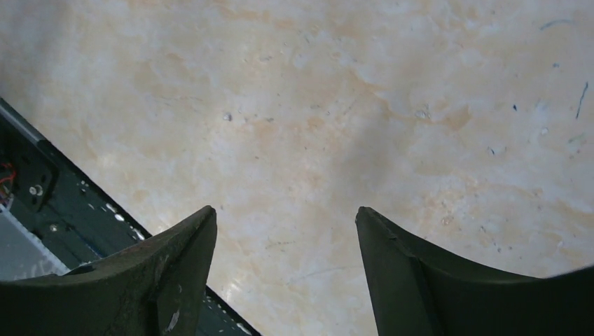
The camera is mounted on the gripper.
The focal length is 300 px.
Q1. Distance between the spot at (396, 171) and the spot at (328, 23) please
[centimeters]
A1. 13.3 cm

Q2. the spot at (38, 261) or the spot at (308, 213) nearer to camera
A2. the spot at (308, 213)

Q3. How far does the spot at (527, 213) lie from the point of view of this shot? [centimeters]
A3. 22.5 cm

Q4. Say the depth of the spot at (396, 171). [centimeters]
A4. 24.9 cm

